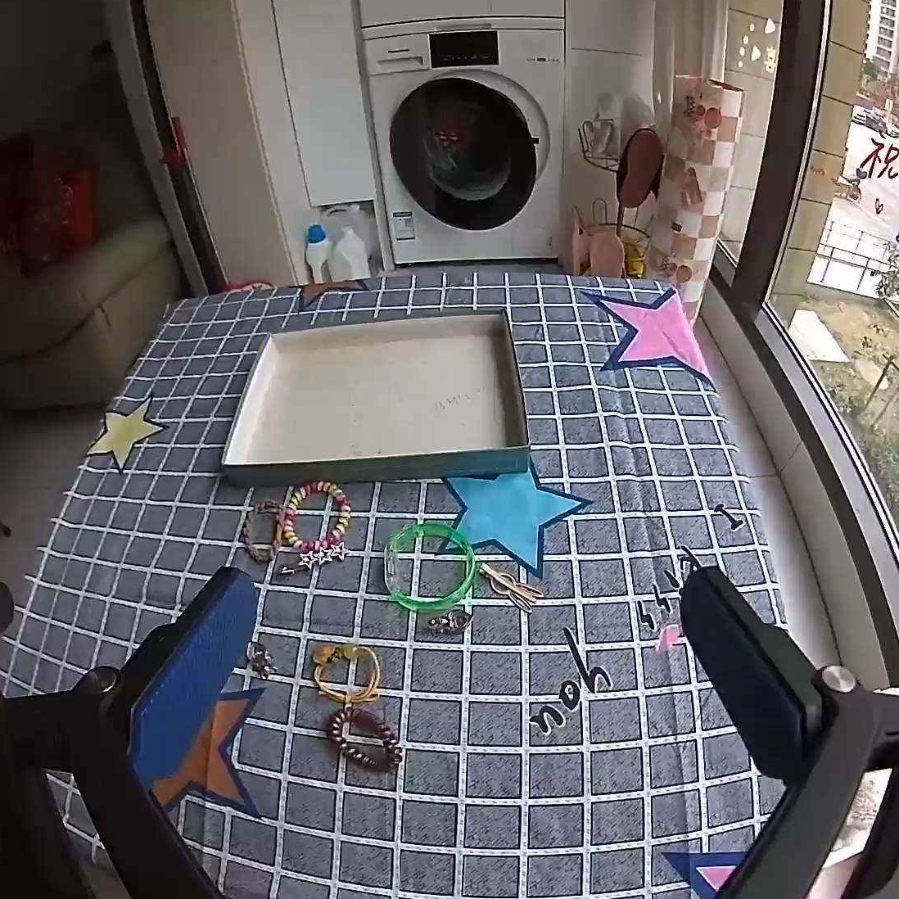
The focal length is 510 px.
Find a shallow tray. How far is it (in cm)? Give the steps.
Pixel: (418, 396)
Edges: (238, 411), (520, 389)
Size in pixels = sqrt((520 - 238)**2 + (411 - 389)**2) = 283 px
Physical size ~ 30.3 cm
Distance = focal length * physical size / size in pixels = 510 * 30.3 / 283 = 54.6 cm
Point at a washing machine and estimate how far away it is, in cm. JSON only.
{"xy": [468, 119], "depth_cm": 123.1}
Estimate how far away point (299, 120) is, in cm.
133.0
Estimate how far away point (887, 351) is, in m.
0.844
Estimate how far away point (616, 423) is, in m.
0.488
